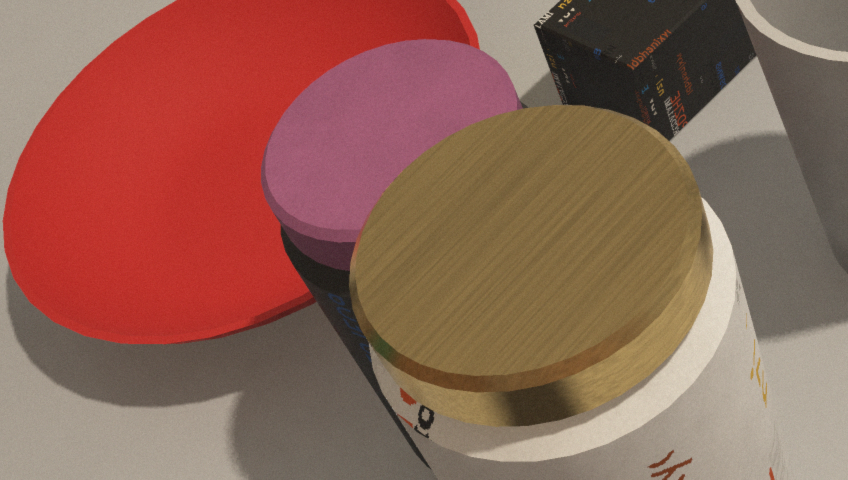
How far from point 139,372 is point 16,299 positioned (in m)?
0.074

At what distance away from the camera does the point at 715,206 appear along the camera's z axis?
428mm

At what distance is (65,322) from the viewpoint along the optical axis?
0.442 metres

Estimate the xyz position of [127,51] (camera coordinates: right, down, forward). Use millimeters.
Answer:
(-114, -73, 533)

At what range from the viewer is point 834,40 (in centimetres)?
37.9

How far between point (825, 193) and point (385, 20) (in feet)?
0.662

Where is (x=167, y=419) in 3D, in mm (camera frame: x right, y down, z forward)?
(-83, 58, 448)

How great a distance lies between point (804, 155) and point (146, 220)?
0.251m

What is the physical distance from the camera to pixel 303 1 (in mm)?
529

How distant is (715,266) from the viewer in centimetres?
25.1

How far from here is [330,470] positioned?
0.413 meters

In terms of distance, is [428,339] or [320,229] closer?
[428,339]

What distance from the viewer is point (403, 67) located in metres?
0.337

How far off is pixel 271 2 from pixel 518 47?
0.327 feet

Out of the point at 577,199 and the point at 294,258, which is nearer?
the point at 577,199

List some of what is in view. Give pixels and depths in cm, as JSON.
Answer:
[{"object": "jar", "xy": [563, 308], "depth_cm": 23.4}]

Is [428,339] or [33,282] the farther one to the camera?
[33,282]

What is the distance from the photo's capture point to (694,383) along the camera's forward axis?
0.790 ft
